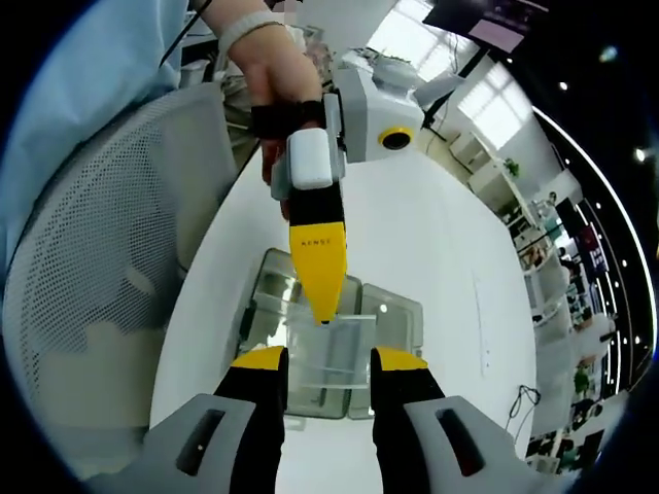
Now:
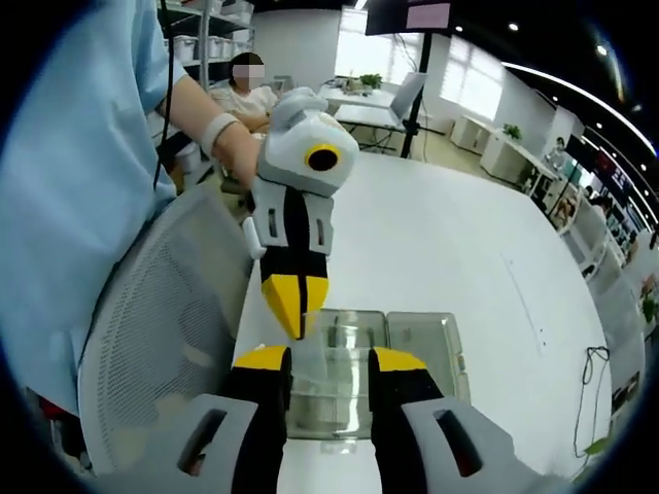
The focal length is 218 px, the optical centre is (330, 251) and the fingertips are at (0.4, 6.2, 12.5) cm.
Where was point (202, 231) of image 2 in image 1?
[190, 133]
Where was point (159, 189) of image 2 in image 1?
[163, 70]
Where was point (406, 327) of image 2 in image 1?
[377, 304]
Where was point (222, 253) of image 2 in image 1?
[202, 167]
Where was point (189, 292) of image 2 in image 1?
[151, 200]
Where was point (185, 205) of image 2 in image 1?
[183, 99]
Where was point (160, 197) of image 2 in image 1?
[160, 79]
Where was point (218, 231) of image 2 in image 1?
[208, 140]
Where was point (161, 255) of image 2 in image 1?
[135, 146]
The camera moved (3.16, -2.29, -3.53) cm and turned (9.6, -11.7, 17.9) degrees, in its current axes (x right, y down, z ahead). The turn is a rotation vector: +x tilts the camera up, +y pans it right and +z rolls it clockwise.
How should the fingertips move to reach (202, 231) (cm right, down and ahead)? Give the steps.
In image 1: (190, 133)
Lens distortion: too large to triangulate
Estimated depth ~ 27.4 cm
Right of the camera ~ -18.4 cm
Down from the camera ~ -3.0 cm
From the fingertips = (right, down, depth) - fingertips = (-18.4, -3.0, 27.4) - (0.4, 6.2, 12.5) = (-18.8, -9.2, 14.9) cm
Is that point where the fingertips would close? no
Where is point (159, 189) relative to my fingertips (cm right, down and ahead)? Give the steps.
In image 1: (163, 70)
Lens distortion: too large to triangulate
Estimated depth ~ 19.6 cm
Right of the camera ~ -20.7 cm
Down from the camera ~ -7.5 cm
From the fingertips = (right, down, depth) - fingertips = (-20.7, -7.5, 19.6) - (0.4, 6.2, 12.5) = (-21.1, -13.7, 7.1) cm
Is that point where the fingertips would close? no
